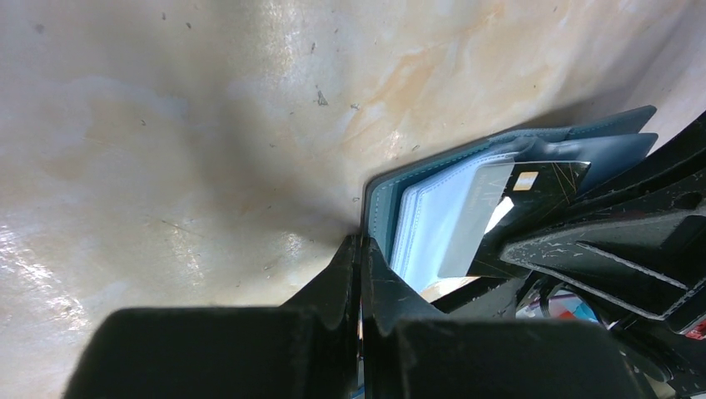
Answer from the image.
how much behind the surface at (x=87, y=208) is the surface at (x=577, y=213)
A rough figure will do. Write numbers in words.
Four inches
how much behind the surface at (x=246, y=264) is the surface at (x=480, y=252)
A rough figure will do. Write numbers in words.
Three inches
how much behind the surface at (x=146, y=27) is the surface at (x=656, y=131)
A rough figure will do. Write numbers in words.
Eight inches
How much is the distance from the surface at (x=577, y=213) to the surface at (x=246, y=264)? A rough figure will do. Write numbers in words.
Six inches
In this picture, how far from the camera is the surface at (x=395, y=41)? A rough figure will do. Write numbers in words.
Four inches
